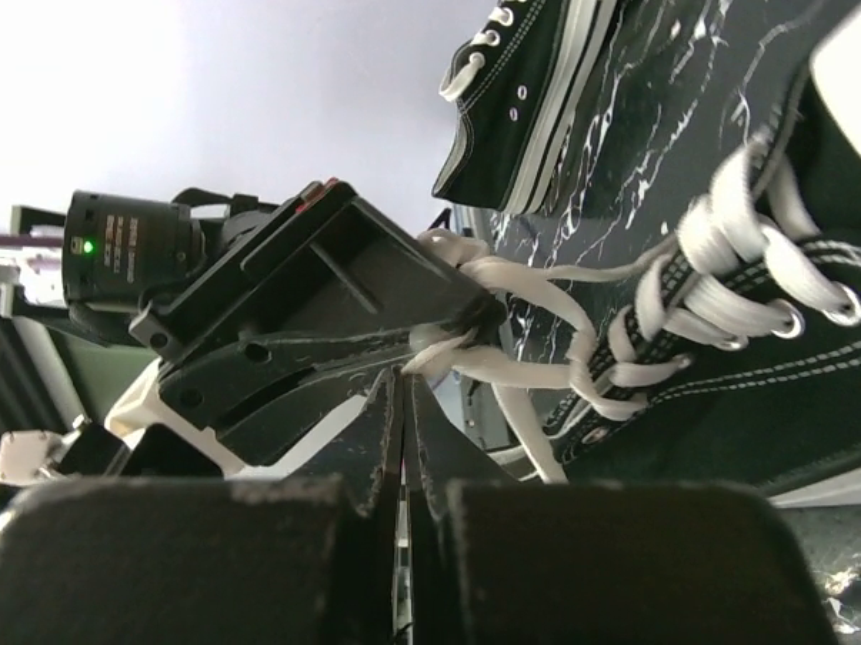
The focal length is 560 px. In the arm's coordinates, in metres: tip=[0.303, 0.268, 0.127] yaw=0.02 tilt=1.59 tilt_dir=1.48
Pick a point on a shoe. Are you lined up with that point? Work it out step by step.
Shoe: pixel (516, 77)
Spot straight below the gripper: (579, 401)
Error right in the picture: about -0.007 m
Error up in the picture: about 0.259 m
Picture right, in the arm's axes = (cos(yaw), sin(yaw)) = (cos(0.02), sin(0.02)) = (1.000, 0.020)
Picture up, in the arm's axes = (-sin(yaw), cos(yaw)) = (-0.020, 1.000)
Move = error right * picture right + error up * picture up = -0.007 * (1.000, 0.020) + 0.259 * (-0.020, 1.000) = (-0.012, 0.259) m
Goal = tip + move = (0.303, 0.268) + (-0.012, 0.259) = (0.291, 0.527) m
Distance to move = sqrt((-0.012)^2 + 0.259^2) = 0.259 m
Lined up (within 0.02 m)? 0.259 >= 0.02, so no
